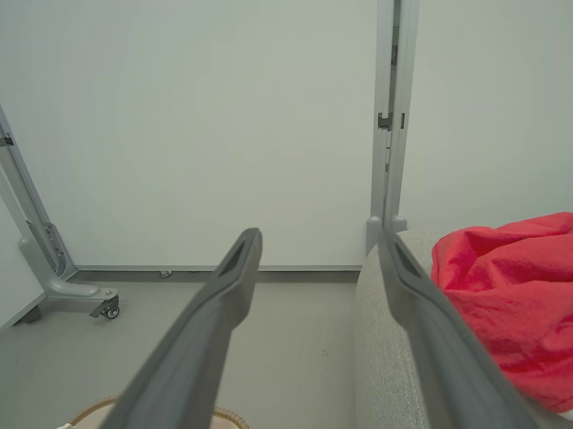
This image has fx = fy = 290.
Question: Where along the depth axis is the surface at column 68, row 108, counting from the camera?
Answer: Estimated at 75.5 centimeters.

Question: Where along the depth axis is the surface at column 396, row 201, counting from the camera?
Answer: Estimated at 74.1 centimeters.

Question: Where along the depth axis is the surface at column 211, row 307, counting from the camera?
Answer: Estimated at 7.8 centimeters.

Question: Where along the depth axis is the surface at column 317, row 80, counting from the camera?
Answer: Estimated at 65.1 centimeters.

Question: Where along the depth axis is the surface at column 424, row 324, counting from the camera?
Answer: Estimated at 6.9 centimeters.

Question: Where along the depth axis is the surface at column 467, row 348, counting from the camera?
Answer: Estimated at 6.0 centimeters.

